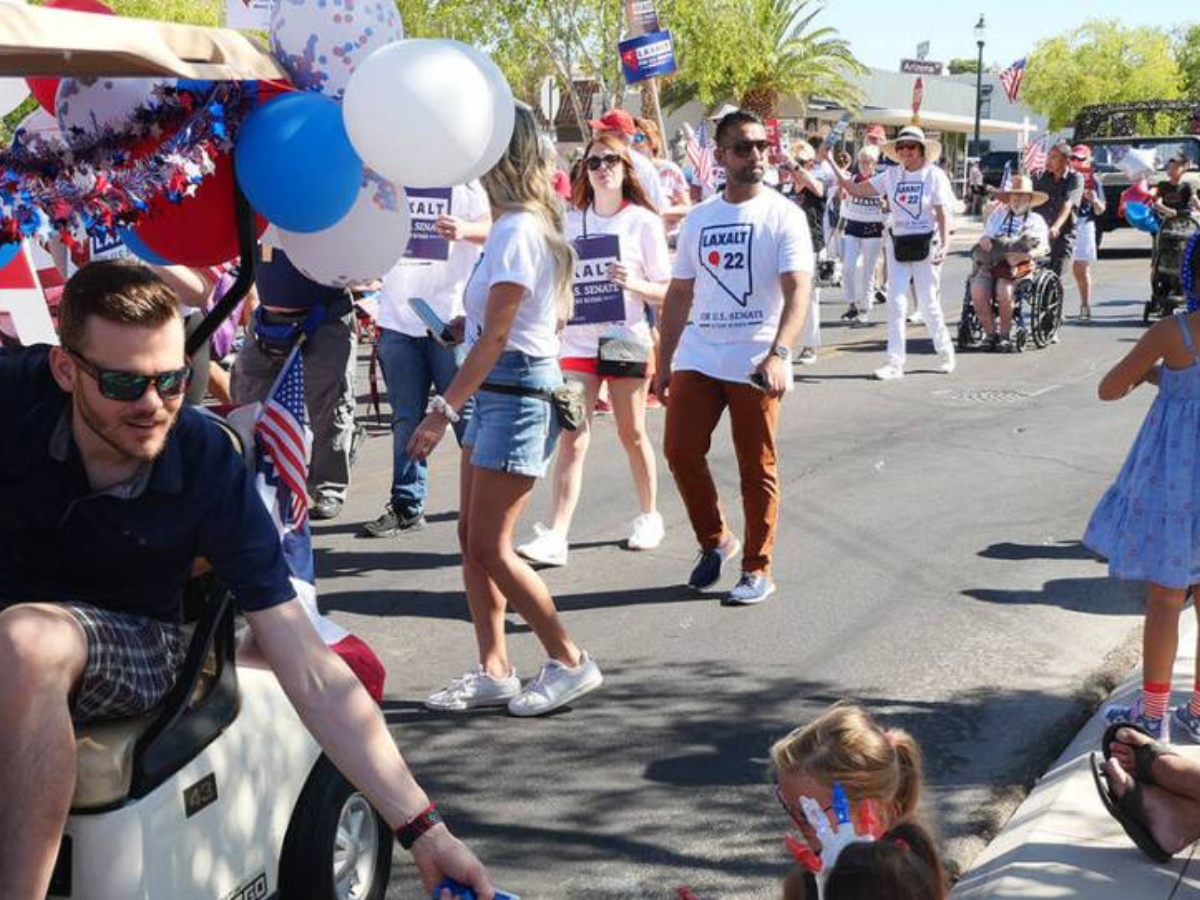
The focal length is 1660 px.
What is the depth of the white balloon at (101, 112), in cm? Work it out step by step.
Endpoints: (54, 95), (158, 91)
True size ≈ 24.1 cm
Apparent size = √((158 - 54)² + (95 - 91)²) = 104 px
Depth = focal length × true size / apparent size = 1660 × 24.1 / 104 = 384.7 cm
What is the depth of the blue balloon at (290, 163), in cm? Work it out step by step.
Endpoints: (298, 91), (298, 233)
True size ≈ 33.2 cm
Apparent size = 233 - 91 = 142 px
Depth = focal length × true size / apparent size = 1660 × 33.2 / 142 = 388.1 cm
